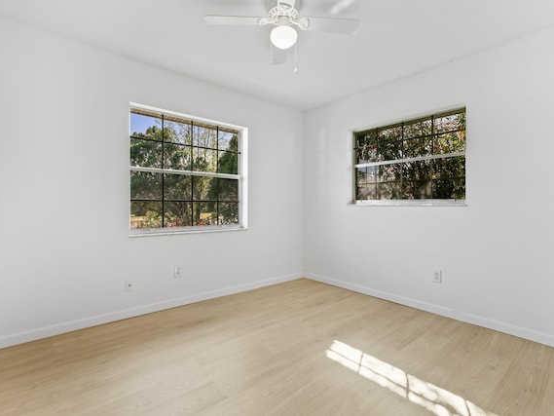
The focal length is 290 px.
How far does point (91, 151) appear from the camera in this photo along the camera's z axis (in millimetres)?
2763

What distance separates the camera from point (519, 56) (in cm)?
251

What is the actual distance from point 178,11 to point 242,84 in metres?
1.33

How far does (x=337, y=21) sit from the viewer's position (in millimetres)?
1972

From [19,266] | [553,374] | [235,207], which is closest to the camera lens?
[553,374]

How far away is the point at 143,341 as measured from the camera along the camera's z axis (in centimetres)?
246

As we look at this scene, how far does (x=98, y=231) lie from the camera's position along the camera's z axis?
2.81m

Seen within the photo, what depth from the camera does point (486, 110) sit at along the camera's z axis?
8.86 feet

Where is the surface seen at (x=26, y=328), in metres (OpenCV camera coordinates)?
(-2.05, 0.99, 2.47)

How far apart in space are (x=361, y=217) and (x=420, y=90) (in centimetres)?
161

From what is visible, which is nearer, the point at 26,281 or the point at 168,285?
the point at 26,281

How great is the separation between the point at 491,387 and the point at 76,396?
2505 mm

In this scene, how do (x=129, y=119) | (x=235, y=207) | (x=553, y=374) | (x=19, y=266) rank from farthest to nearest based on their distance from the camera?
(x=235, y=207) > (x=129, y=119) > (x=19, y=266) > (x=553, y=374)

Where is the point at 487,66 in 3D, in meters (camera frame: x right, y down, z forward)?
(1.96, -1.31, 2.69)

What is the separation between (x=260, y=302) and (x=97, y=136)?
2.39 meters

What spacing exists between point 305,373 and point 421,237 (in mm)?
2007

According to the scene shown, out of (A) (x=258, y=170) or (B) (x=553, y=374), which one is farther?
(A) (x=258, y=170)

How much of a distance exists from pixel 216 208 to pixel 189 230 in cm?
46

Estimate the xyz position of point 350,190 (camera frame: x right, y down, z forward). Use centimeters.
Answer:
(101, -24, 397)

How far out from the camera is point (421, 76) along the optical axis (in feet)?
10.4

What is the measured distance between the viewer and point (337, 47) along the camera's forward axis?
2680mm

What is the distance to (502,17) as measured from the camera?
222 cm
